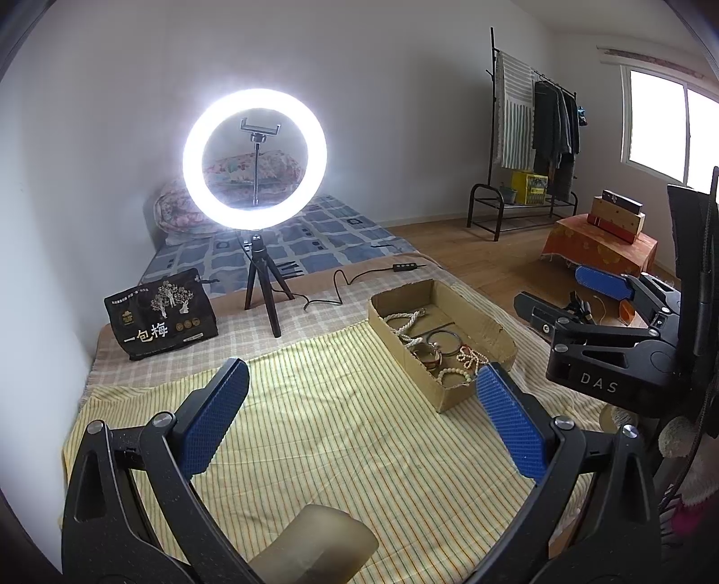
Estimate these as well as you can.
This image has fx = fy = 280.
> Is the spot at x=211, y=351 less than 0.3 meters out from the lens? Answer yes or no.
No
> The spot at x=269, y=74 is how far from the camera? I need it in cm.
123.9 centimeters
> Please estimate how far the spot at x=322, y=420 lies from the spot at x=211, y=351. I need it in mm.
278 millimeters
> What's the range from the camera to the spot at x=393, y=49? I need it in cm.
140.2 centimeters
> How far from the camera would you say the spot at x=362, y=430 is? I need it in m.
0.352 meters
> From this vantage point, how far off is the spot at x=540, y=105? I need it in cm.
155.3 centimeters
